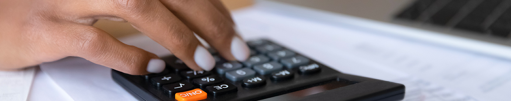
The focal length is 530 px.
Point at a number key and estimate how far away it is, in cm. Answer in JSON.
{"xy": [268, 68], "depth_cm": 33.6}
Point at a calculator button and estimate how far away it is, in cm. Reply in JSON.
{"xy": [165, 79], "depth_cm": 31.2}
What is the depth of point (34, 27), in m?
0.334
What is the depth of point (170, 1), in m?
0.337
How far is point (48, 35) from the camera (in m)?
0.328
